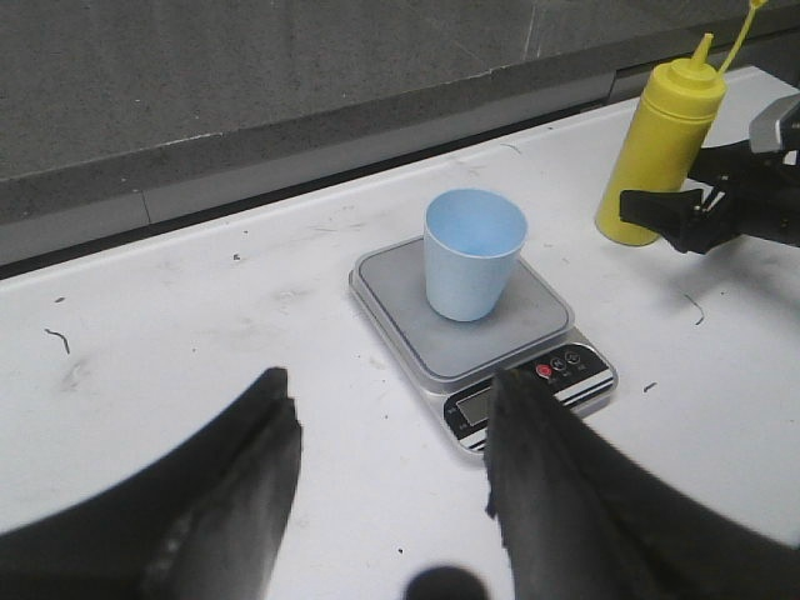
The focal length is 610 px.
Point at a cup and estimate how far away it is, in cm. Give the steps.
Pixel: (476, 230)
Edges: (475, 189), (475, 319)
Size in pixels = 319 − 189 = 130 px
Actual size ≈ 9.8 cm
Depth = focal length × actual size / size in pixels = 610 × 9.8 / 130 = 46.0 cm
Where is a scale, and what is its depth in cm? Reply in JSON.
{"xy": [451, 359], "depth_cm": 45.1}
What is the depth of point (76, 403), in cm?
44.8
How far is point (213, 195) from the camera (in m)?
0.59
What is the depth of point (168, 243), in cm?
57.2
